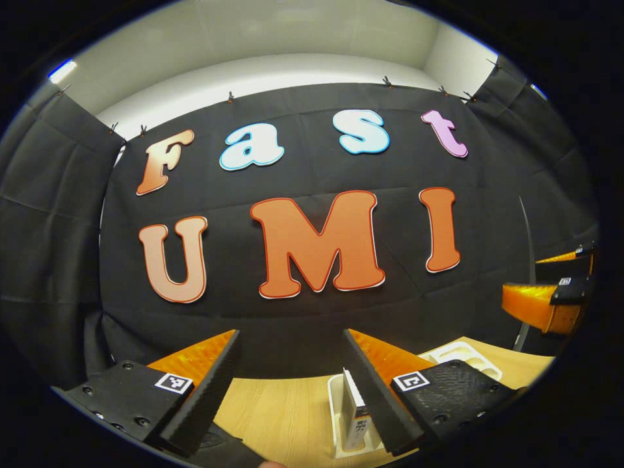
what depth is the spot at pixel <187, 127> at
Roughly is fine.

Estimated at 692 mm.

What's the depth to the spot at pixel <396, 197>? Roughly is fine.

About 635 mm from the camera.

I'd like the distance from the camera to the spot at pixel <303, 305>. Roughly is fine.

About 589 mm.

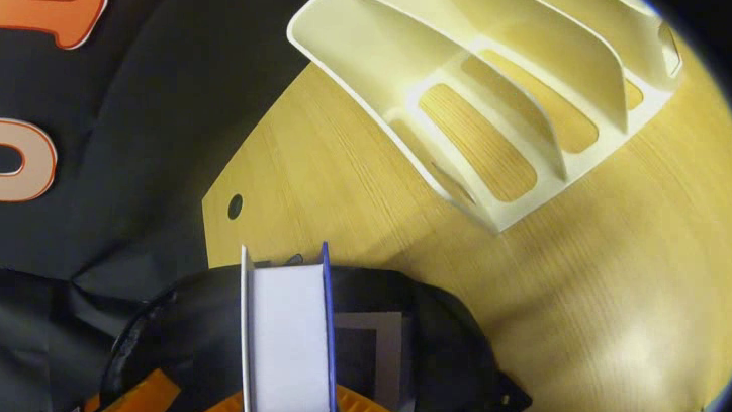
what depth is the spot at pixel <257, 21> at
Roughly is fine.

Estimated at 413 mm.

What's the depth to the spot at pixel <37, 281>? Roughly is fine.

About 565 mm from the camera.

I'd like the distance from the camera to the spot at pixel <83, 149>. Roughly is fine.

About 418 mm.

